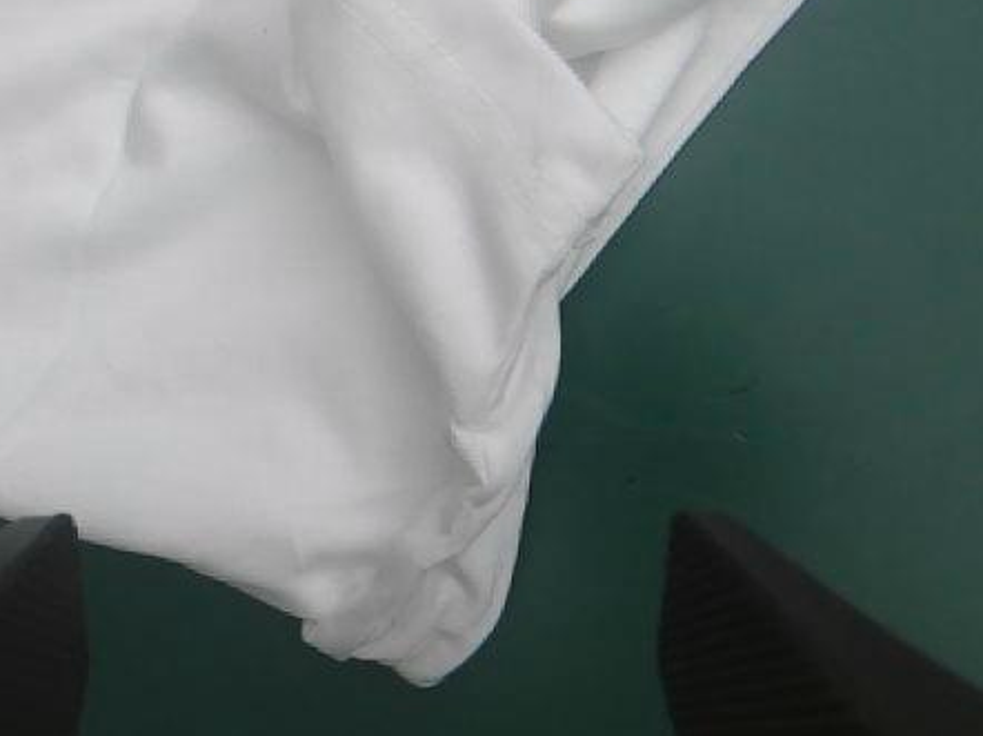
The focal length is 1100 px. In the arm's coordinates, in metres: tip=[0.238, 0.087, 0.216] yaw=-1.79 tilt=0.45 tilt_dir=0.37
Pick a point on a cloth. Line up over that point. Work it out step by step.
Cloth: at (150, 178)
Where the gripper would land: (485, 471)
Offset right in the picture ≈ -0.091 m
Offset up in the picture ≈ 0.064 m
Picture right, in the arm's axes = (cos(yaw), sin(yaw)) = (cos(-1.79), sin(-1.79)) = (-0.217, -0.976)
Picture up, in the arm's axes = (-sin(yaw), cos(yaw)) = (0.976, -0.217)
Move = offset right * picture right + offset up * picture up = -0.091 * (-0.217, -0.976) + 0.064 * (0.976, -0.217) = (0.082, 0.075) m
New position = tip + move = (0.238, 0.087) + (0.082, 0.075) = (0.320, 0.162) m
Distance to move = sqrt(0.082^2 + 0.075^2) = 0.111 m
Lined up to begin with (within 0.02 m)? 0.111 >= 0.02, so no
